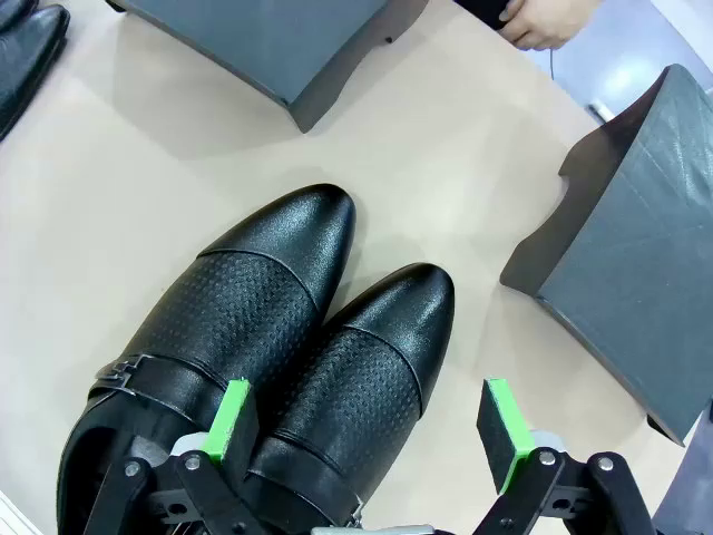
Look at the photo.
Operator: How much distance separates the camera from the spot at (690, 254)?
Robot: ~22.6 centimetres
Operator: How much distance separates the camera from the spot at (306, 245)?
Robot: ~22.6 centimetres
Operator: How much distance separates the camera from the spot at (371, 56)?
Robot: ~29.9 centimetres
